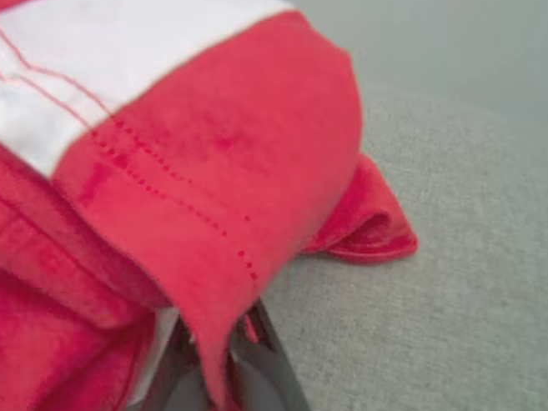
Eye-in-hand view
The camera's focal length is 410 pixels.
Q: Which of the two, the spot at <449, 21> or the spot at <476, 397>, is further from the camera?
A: the spot at <449, 21>
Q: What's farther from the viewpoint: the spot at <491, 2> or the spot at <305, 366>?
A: the spot at <491, 2>
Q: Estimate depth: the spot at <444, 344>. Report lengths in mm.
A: 141 millimetres
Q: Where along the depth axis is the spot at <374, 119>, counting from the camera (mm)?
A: 251 millimetres
